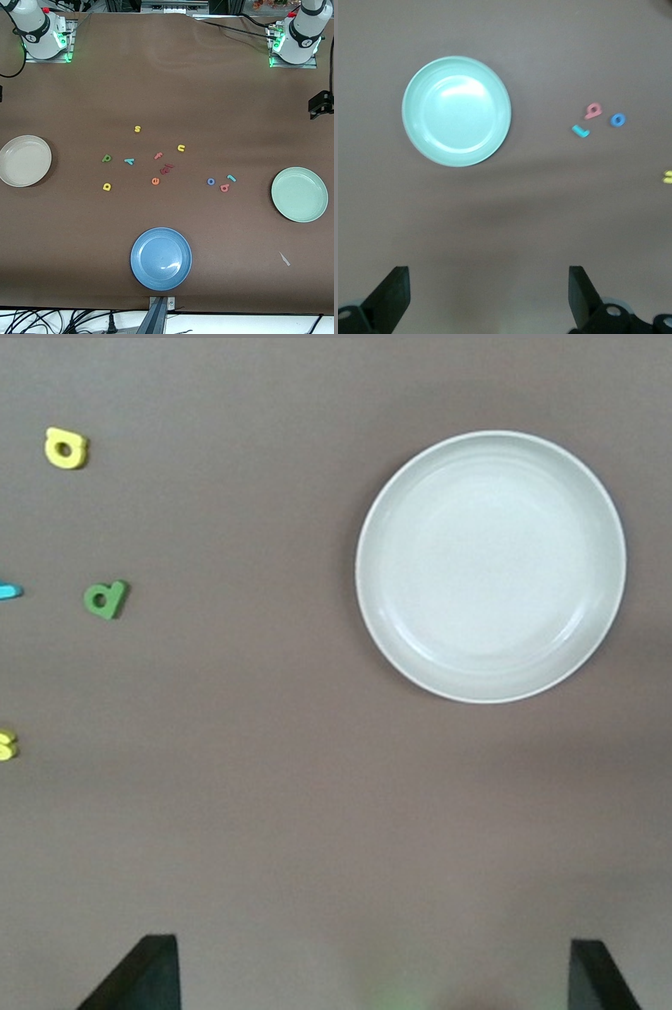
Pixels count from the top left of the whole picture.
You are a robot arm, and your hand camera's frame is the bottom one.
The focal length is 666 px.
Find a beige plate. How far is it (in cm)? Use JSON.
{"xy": [491, 566], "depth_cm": 50.5}
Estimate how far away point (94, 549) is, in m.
0.498
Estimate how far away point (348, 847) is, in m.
0.590
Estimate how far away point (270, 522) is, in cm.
49.4
